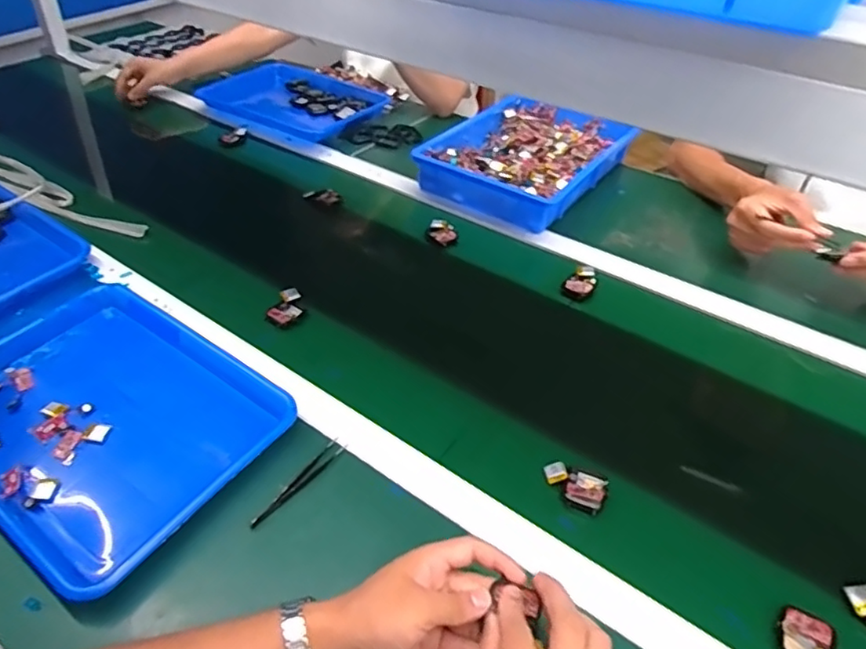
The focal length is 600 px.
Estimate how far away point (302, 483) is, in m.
0.556
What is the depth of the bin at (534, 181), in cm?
101.4
